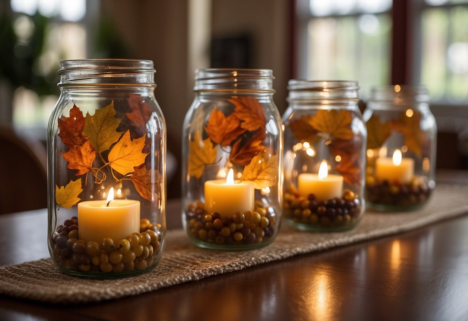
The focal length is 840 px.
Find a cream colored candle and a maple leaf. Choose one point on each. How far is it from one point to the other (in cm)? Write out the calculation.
Cream colored candle: at (108, 219), depth ≈ 68.1 cm
Maple leaf: at (102, 128), depth ≈ 69.1 cm
Difference across the image ≈ 7.4 cm
Depth difference = 69.1 - 68.1 = 1.0 cm
Total distance = √(difference across the image² + depth difference²) = √(7.4² + 1.0²) = 7.5 cm
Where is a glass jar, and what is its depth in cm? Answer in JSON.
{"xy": [107, 169], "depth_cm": 70.7}
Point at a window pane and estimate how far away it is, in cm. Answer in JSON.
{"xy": [350, 49], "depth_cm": 382.6}
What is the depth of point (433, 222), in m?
0.99
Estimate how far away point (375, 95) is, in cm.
109.4
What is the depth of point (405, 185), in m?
1.05
